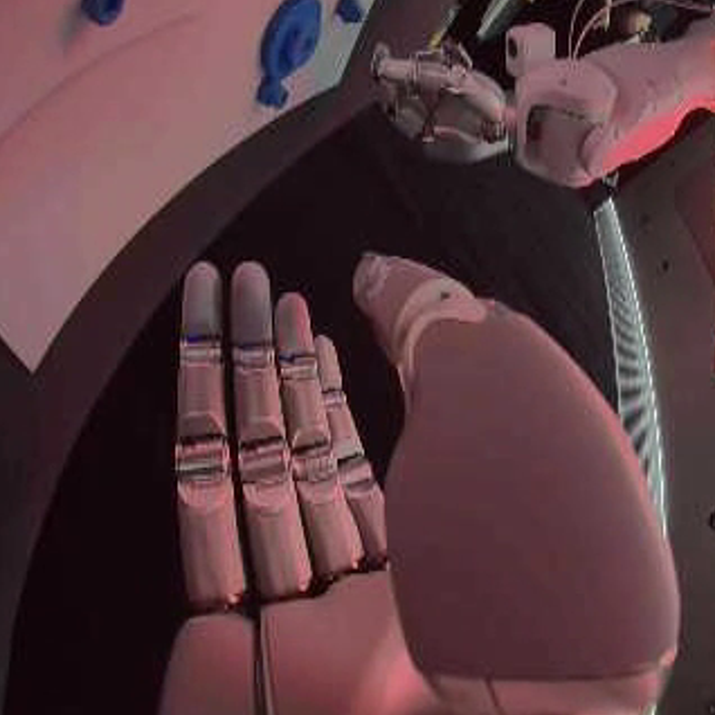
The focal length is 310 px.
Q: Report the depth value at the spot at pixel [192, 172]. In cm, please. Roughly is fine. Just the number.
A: 21
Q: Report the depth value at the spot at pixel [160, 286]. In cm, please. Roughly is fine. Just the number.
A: 26
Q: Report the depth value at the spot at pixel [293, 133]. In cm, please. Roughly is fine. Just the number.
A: 35
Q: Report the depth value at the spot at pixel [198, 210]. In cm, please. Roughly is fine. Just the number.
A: 26
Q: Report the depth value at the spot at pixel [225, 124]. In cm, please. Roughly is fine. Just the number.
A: 21
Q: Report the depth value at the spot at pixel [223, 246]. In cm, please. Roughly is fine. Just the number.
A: 34
